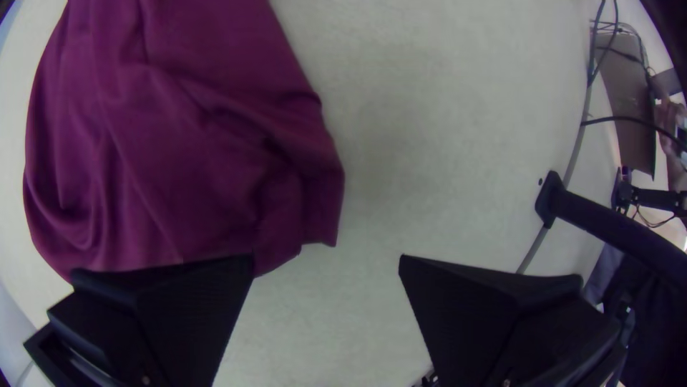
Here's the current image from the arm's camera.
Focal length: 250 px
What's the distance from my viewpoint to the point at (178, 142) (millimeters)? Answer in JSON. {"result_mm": 104}
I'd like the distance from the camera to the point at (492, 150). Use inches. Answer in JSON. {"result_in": 5.8}
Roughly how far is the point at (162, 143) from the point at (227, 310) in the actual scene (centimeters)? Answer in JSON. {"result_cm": 8.7}
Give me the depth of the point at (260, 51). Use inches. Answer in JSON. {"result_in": 4.1}
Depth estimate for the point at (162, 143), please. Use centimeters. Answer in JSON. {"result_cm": 10.3}
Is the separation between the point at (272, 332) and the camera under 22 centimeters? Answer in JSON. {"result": true}
